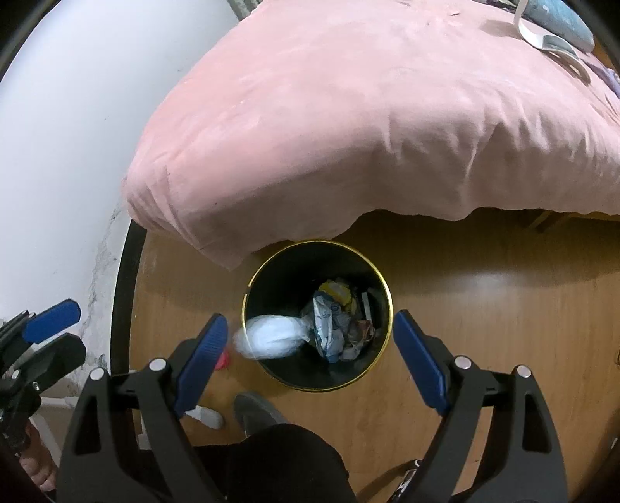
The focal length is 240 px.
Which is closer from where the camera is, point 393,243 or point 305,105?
point 305,105

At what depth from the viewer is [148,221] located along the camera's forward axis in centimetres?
42.4

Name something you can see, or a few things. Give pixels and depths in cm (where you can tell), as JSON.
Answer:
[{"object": "white crumpled wad", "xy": [271, 337]}, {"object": "pink cover", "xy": [368, 116], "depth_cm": 21.7}]

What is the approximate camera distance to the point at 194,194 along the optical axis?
30.7 cm

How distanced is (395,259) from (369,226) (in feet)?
0.384

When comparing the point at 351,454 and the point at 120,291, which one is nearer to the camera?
the point at 351,454

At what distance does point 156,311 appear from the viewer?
0.778 meters

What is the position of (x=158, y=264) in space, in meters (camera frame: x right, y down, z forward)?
(-0.634, 0.043, 0.847)

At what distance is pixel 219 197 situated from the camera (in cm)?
29.7

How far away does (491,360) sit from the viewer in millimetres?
442

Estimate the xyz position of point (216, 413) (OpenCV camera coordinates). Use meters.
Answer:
(-0.294, 0.496, 0.572)

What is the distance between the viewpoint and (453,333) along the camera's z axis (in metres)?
0.499

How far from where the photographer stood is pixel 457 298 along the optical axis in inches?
20.62

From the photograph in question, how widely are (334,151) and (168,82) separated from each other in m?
1.437

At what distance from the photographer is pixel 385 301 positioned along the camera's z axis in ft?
1.165

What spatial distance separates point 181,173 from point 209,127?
3.37 inches

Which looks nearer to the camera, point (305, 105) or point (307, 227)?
point (305, 105)

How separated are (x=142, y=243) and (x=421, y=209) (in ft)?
3.754
